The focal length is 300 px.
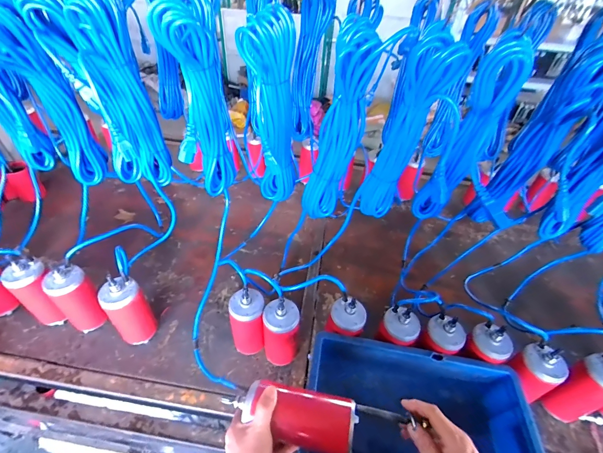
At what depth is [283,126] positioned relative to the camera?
552mm

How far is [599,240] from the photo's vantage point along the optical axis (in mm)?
618

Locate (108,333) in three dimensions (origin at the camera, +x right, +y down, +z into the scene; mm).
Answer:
(-467, 259, 732)

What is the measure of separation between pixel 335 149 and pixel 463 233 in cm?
79.9

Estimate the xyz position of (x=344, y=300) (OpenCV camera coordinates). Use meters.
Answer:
(0.090, 0.157, 0.641)

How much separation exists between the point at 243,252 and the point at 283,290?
37.0 centimetres

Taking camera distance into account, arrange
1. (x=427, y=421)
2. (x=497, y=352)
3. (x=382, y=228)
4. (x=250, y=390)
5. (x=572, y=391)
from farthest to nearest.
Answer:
(x=382, y=228)
(x=572, y=391)
(x=497, y=352)
(x=250, y=390)
(x=427, y=421)

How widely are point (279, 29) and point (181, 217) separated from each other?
779mm

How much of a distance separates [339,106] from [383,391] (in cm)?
60.6

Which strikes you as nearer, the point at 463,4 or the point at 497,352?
the point at 463,4

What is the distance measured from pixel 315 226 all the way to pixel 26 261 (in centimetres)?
75.5

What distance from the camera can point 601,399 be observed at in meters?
0.625

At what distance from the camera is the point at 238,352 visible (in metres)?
0.716

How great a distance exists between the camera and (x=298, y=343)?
0.733m

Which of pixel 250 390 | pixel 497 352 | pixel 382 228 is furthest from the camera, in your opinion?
pixel 382 228

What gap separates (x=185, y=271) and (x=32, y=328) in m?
0.369

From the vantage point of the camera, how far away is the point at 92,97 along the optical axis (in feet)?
1.562

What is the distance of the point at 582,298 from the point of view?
940 mm

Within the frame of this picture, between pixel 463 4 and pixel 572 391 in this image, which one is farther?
pixel 572 391

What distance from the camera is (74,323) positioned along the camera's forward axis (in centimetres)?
71.8

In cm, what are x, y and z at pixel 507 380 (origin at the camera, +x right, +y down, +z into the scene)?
(39.8, 29.7, 58.4)

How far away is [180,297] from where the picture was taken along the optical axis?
820 millimetres
